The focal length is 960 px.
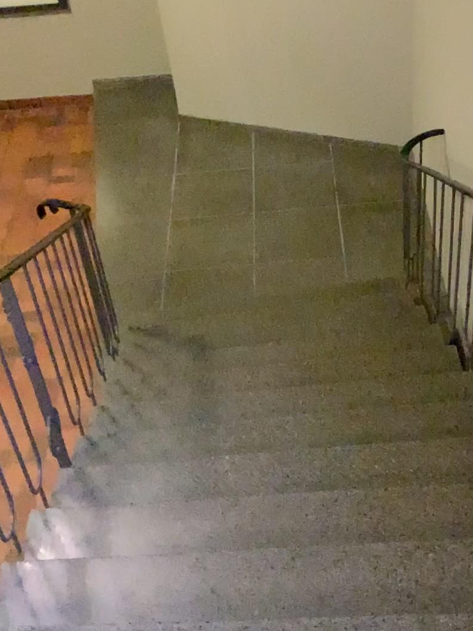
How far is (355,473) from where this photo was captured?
3.19 metres

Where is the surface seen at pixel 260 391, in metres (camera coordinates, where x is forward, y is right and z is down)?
(4.07, 0.10, 0.32)

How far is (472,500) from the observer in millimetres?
2911

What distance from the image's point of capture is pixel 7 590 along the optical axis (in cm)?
266

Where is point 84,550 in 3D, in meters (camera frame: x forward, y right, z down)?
(2.85, -0.44, 0.68)

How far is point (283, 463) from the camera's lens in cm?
333

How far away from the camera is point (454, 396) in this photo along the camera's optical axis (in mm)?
3766

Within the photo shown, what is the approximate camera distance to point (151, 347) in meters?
4.83

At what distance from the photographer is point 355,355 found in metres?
4.37

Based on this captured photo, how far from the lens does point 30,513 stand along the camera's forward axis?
3.04 m

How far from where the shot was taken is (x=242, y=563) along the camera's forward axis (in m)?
2.69
